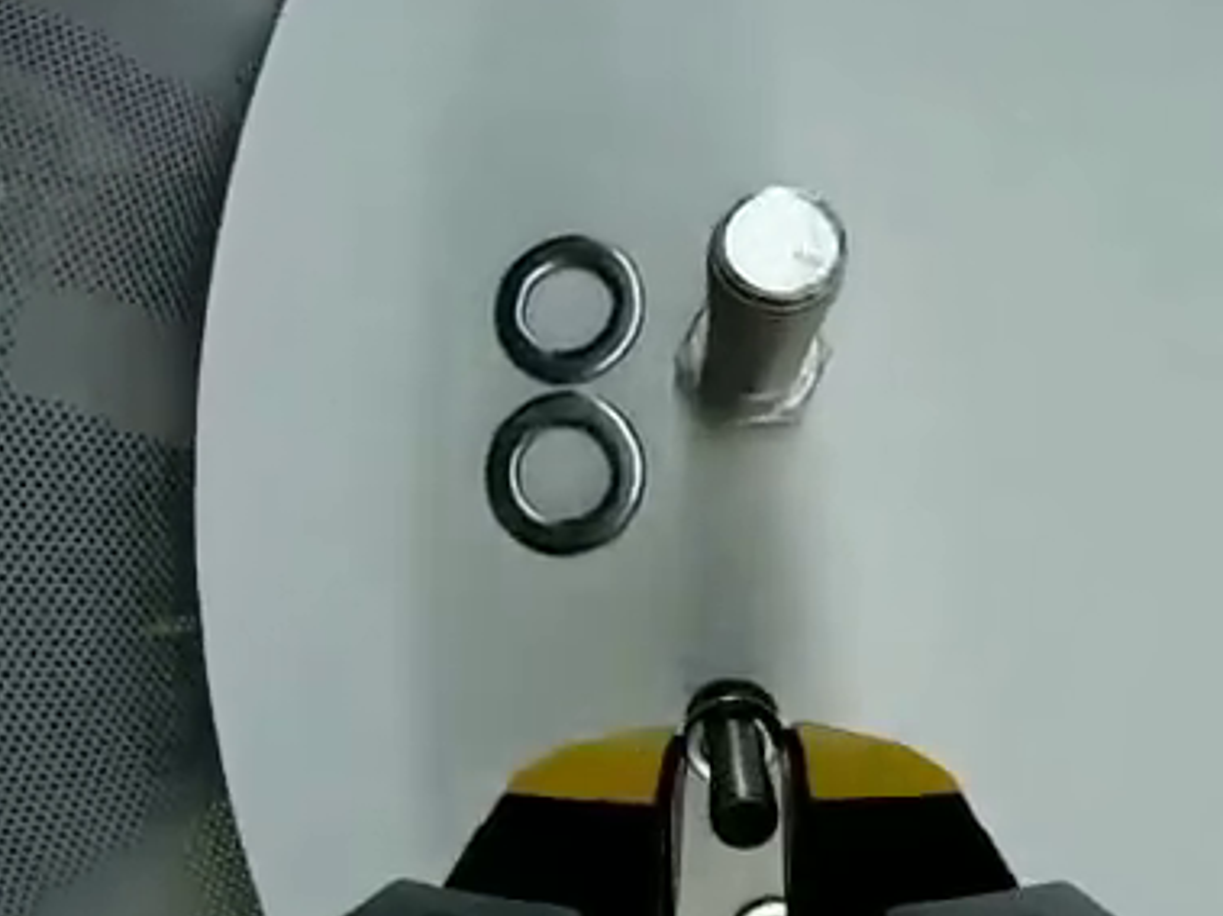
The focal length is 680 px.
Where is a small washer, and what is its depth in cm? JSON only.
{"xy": [585, 256], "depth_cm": 15.9}
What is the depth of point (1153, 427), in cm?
15.2
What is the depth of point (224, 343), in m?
0.16
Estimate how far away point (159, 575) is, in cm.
16.2
